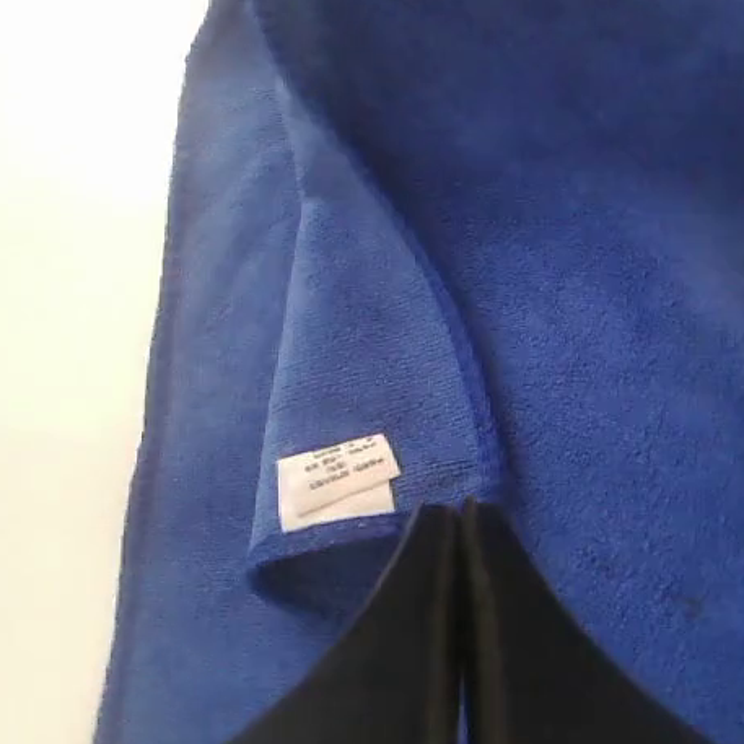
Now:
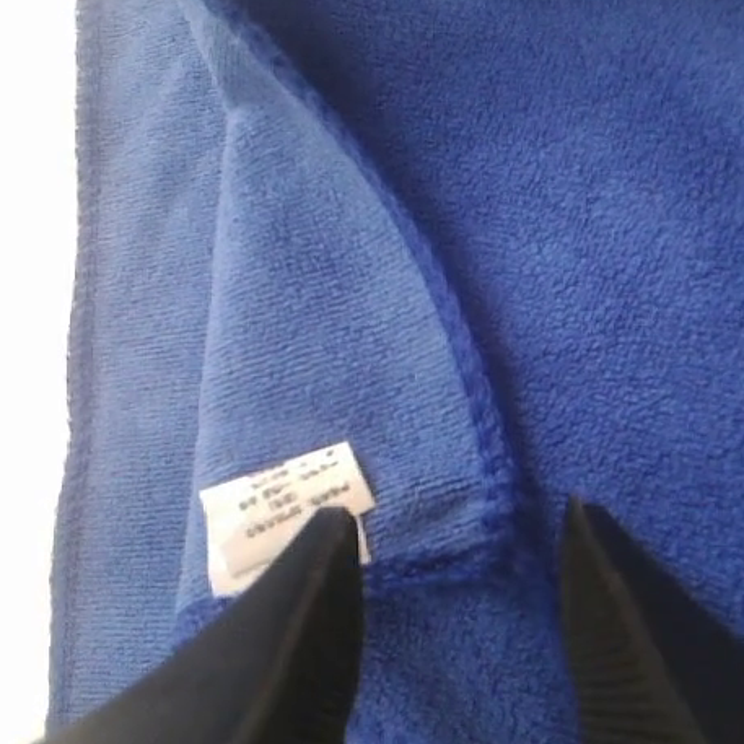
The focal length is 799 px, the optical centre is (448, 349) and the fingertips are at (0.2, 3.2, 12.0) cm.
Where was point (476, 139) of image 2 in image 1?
[483, 239]
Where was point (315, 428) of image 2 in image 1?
[358, 426]
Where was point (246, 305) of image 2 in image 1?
[315, 336]
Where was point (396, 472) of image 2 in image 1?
[418, 455]
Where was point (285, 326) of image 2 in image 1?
[343, 353]
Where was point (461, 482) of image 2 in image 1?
[465, 463]
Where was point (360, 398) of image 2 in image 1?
[393, 406]
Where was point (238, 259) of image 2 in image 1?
[310, 304]
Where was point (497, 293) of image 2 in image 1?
[492, 343]
